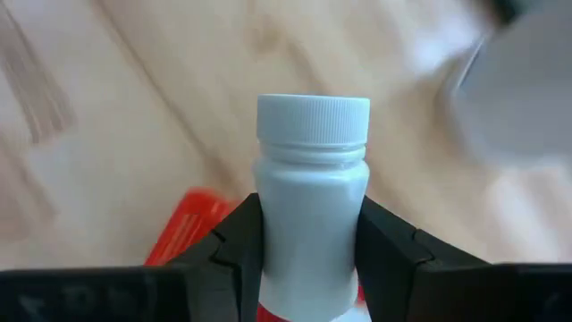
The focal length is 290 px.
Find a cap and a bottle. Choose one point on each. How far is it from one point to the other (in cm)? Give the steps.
Cap: at (302, 120), depth: about 7.7 cm
Bottle: at (310, 169), depth: about 7.9 cm
Offset across the image: about 1.3 cm
Depth offset = 7.9 - 7.7 = 0.2 cm
Straight-line distance = sqrt(offset across the image^2 + depth offset^2) = sqrt(1.3^2 + 0.2^2) = 1.3 cm
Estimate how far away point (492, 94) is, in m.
0.236
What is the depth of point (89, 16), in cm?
21.5
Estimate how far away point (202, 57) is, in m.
0.233
